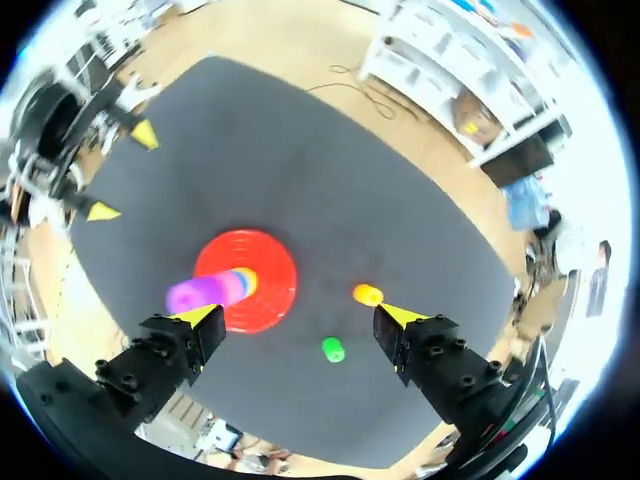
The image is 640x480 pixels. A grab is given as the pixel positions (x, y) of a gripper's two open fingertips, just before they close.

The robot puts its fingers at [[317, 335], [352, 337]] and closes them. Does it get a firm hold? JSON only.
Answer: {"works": false, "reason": "slips"}

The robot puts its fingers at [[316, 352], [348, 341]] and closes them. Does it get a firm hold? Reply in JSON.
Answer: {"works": true}

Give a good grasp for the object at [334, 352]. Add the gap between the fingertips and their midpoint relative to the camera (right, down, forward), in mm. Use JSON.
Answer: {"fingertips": [[314, 357], [351, 340]], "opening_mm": 67, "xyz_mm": [42, 191, 309]}

